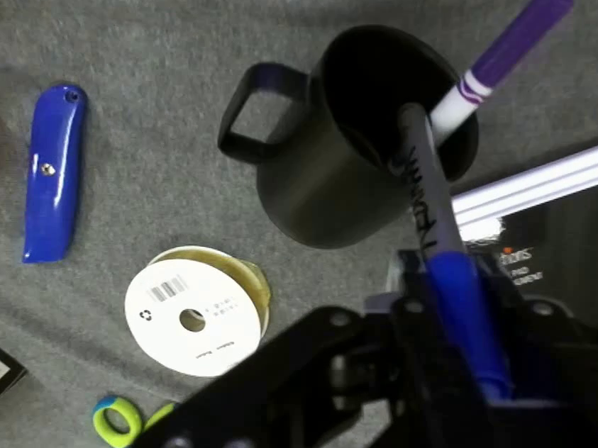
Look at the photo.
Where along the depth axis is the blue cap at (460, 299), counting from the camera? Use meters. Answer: 0.139 meters
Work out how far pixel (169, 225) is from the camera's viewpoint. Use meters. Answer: 0.377 meters
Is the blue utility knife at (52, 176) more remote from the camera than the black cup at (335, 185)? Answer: Yes
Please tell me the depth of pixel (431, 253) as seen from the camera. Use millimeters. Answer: 158 millimeters
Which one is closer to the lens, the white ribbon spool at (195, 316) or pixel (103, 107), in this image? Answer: Pixel (103, 107)
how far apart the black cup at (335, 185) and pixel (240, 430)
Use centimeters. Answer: 14.0 centimeters
